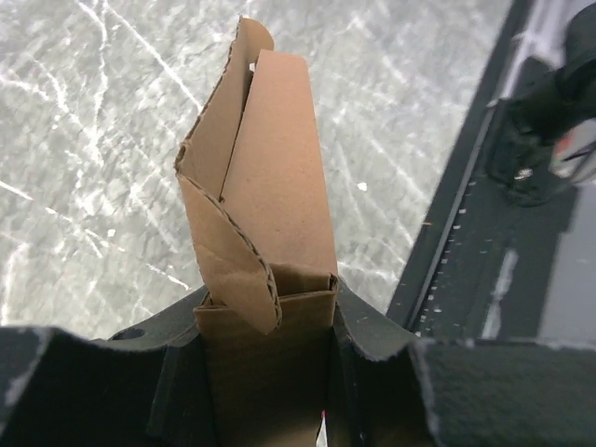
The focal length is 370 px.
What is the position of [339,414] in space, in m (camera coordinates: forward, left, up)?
(0.029, -0.003, -0.015)

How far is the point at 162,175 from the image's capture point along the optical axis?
34.7 centimetres

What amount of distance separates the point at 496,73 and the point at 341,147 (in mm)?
249

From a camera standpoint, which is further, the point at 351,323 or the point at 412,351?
the point at 351,323

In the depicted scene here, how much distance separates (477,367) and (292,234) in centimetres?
6.0

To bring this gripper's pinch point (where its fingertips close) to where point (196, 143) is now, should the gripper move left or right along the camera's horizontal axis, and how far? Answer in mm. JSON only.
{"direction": "left", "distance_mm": 18}

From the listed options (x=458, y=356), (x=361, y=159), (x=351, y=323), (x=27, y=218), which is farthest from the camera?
(x=361, y=159)

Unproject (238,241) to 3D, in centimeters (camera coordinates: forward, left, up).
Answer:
(7.5, 1.2, -0.3)

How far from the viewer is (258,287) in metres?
0.079

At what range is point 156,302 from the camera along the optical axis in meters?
0.312

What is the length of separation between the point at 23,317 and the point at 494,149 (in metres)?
0.492

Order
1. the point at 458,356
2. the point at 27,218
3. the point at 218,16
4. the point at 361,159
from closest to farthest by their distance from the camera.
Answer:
the point at 458,356 → the point at 27,218 → the point at 361,159 → the point at 218,16

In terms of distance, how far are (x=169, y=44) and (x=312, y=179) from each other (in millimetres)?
367

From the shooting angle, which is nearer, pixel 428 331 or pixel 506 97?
pixel 428 331

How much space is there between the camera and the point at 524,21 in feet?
1.646

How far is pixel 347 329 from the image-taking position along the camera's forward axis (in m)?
0.081

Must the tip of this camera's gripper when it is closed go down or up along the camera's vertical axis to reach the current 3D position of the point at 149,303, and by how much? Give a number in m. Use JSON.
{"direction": "down", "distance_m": 0.048}

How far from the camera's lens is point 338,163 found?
0.382m

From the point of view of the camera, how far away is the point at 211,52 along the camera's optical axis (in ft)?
1.307

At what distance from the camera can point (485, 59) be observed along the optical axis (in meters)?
0.464

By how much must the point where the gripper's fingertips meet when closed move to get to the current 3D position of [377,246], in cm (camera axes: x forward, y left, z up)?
(21.2, -8.6, -0.3)

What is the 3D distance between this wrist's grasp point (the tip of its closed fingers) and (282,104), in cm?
6.9

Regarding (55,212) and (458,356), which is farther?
(55,212)

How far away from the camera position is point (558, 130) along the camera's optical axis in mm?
403

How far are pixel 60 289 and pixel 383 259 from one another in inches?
11.35

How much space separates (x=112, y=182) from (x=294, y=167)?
0.928 ft

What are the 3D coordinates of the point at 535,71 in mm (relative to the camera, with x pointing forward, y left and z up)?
(462, -305, 198)
